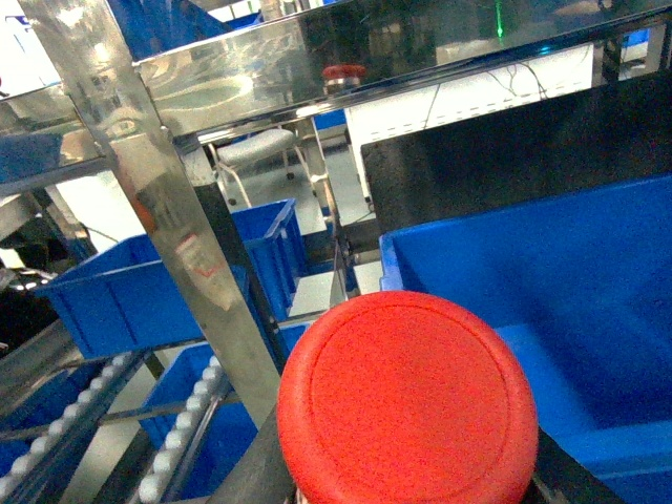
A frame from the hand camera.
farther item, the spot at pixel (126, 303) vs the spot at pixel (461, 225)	the spot at pixel (126, 303)
